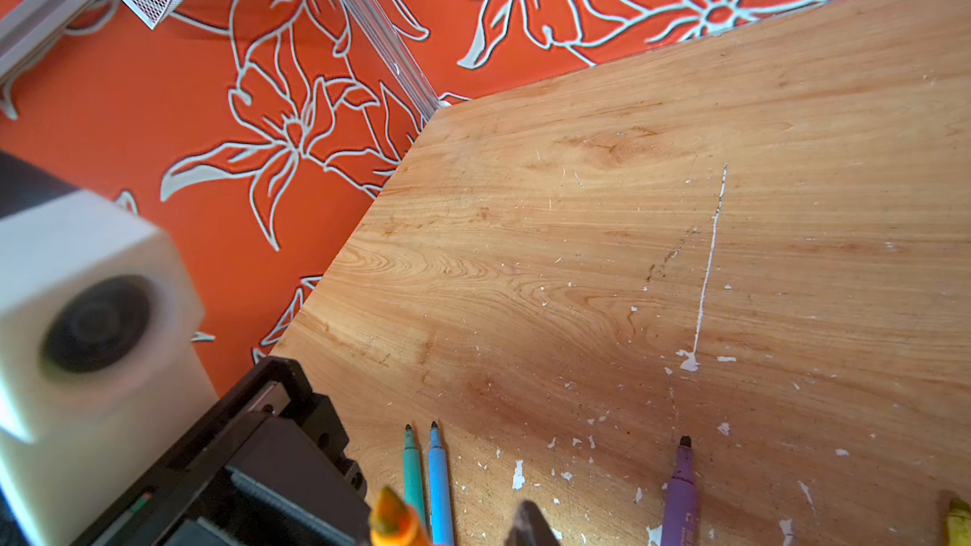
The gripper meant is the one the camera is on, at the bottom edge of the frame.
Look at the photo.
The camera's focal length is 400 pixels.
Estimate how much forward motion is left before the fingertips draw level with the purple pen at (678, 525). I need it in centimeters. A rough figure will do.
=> About 8 cm.
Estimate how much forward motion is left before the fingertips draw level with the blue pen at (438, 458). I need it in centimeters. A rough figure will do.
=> About 17 cm.
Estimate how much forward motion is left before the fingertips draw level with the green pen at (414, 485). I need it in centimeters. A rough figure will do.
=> About 16 cm.
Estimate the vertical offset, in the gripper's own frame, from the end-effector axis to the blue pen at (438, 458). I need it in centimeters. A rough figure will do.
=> In gripper coordinates, the vertical correction needed to align with the blue pen at (438, 458) is 17 cm down.
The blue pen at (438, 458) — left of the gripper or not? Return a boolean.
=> True
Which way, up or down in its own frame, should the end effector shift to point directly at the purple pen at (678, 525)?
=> Shift down.
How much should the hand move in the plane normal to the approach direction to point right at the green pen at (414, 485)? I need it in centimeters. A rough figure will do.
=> Go 3 cm to the left and 19 cm down.
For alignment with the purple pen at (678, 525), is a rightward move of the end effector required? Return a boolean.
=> True
